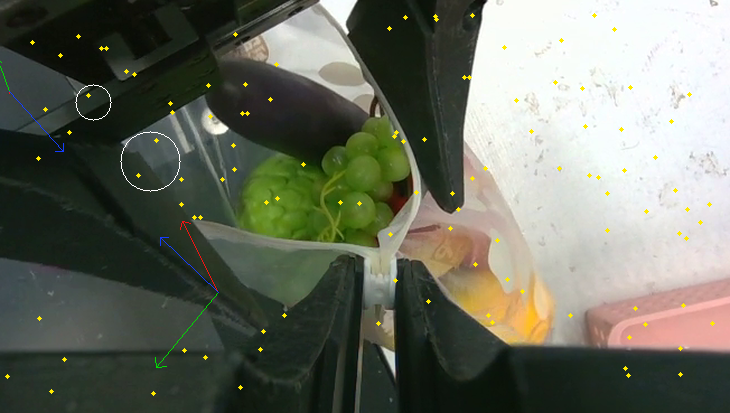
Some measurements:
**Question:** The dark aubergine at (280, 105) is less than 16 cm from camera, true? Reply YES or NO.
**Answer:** NO

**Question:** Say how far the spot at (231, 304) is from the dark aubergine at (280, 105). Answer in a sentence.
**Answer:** That's roughly 12.6 cm.

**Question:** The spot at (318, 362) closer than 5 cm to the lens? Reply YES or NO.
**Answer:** NO

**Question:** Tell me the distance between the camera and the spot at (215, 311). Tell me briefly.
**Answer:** 14.6 cm from the camera.

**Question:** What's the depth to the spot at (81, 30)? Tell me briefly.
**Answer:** Roughly 10.6 cm.

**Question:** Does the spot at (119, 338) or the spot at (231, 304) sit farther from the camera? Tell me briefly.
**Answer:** Farther: the spot at (119, 338)

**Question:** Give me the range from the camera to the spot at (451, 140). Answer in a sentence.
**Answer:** It's roughly 14.8 cm from the lens.

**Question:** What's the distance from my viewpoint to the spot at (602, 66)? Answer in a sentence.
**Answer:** It's 44.1 cm away.

